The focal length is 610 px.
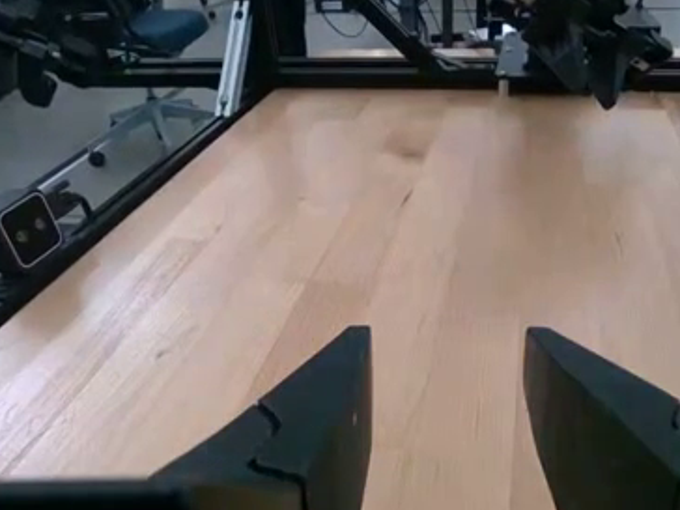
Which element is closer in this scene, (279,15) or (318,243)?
(318,243)

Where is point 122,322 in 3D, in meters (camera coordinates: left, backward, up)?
(0.137, -0.399, -0.043)

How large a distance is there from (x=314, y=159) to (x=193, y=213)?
0.439ft

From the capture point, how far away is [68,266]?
18.41 inches

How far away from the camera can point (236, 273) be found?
0.43 m

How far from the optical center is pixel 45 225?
454mm

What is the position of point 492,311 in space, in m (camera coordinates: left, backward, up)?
(-0.094, -0.365, -0.034)

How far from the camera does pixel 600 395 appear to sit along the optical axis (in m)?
0.07

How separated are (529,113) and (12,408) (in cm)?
54.0

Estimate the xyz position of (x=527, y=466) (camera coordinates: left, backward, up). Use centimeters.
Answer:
(-8.6, -27.0, -9.6)

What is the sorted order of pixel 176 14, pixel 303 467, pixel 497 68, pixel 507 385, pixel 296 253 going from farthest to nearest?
1. pixel 176 14
2. pixel 497 68
3. pixel 296 253
4. pixel 507 385
5. pixel 303 467

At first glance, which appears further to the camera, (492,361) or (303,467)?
(492,361)

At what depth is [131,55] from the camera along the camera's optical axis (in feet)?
2.90

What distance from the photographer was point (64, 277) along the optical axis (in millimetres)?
455

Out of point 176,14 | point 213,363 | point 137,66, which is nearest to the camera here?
point 213,363

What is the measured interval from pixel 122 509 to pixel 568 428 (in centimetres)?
6.6

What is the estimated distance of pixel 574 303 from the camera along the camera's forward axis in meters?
0.36

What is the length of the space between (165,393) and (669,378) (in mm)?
269

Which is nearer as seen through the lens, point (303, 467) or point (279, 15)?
point (303, 467)

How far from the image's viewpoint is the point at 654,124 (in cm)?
58.5

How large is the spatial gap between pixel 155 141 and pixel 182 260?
0.33 metres

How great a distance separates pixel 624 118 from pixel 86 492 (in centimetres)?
66.9

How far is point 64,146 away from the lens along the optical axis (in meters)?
2.88
